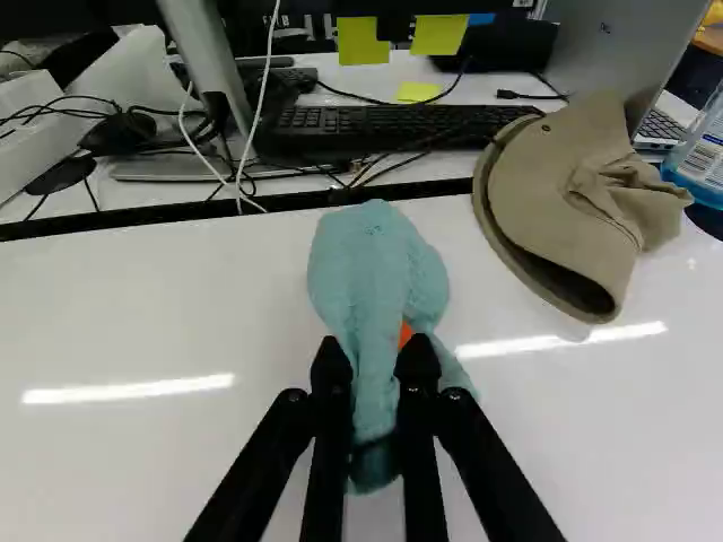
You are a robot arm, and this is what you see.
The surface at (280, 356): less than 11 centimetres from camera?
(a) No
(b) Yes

(a) No

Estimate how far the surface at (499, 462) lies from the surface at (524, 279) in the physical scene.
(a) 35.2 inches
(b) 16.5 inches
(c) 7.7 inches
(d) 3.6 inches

(c) 7.7 inches

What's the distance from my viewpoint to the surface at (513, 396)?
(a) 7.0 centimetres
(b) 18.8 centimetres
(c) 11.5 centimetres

(b) 18.8 centimetres

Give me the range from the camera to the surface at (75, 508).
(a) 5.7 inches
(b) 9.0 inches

(a) 5.7 inches

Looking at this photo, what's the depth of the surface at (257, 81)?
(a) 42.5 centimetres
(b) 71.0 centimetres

(a) 42.5 centimetres

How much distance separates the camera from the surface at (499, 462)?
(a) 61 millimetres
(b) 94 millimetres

(b) 94 millimetres

